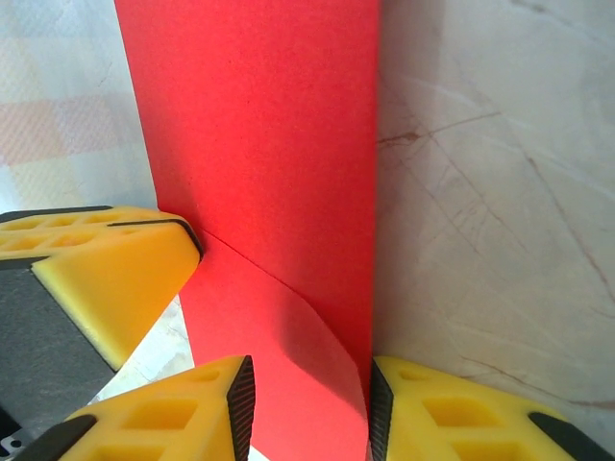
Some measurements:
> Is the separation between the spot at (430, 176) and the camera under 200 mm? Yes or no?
Yes.
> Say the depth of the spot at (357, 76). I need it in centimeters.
6.6 cm or so.
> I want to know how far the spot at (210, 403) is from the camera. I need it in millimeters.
About 67 mm.
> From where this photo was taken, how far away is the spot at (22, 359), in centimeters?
Close to 9.5 cm.
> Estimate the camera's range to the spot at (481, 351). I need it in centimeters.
7.1 cm from the camera.
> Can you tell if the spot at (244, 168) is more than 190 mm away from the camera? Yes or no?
No.
